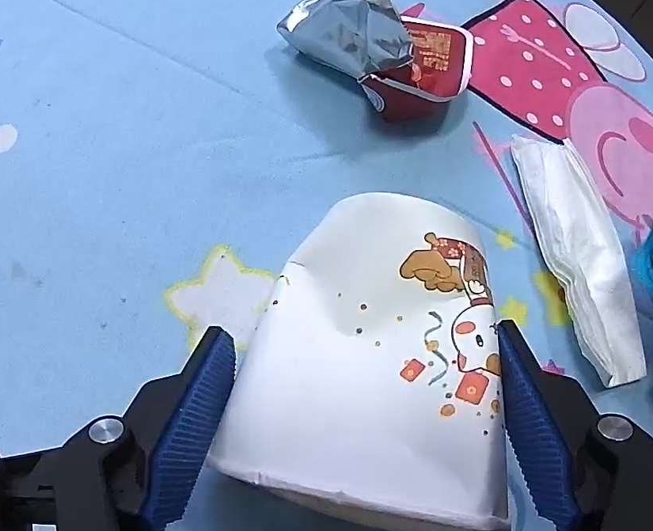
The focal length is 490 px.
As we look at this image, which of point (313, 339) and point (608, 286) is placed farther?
point (608, 286)

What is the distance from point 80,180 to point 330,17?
11.2 centimetres

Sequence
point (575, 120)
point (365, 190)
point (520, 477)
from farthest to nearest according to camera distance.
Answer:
1. point (575, 120)
2. point (365, 190)
3. point (520, 477)

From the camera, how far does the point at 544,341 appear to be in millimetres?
174

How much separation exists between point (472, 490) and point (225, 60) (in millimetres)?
182

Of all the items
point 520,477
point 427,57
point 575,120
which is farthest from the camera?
point 575,120

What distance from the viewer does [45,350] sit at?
5.26 inches

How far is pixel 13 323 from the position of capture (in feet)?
0.438

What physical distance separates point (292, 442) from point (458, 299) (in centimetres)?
5.2

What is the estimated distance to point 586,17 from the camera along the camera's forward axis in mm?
278

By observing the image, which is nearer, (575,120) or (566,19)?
(575,120)

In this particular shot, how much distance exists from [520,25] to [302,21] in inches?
6.00

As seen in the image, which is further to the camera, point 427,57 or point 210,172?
point 427,57

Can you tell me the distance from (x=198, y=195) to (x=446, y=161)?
10.2cm

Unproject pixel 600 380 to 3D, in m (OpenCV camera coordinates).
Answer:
(0.110, 0.050, 0.173)

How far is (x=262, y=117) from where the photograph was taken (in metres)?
0.184

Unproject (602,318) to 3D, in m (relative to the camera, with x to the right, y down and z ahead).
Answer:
(0.108, 0.023, 0.170)

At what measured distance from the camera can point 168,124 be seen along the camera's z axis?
6.83 inches

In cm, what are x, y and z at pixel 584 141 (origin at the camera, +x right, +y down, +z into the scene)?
(13.5, -6.3, 22.4)

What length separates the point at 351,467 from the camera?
9.4cm

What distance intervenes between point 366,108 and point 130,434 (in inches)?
6.38

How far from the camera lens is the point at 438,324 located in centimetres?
11.1

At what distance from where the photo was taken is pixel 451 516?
0.087m
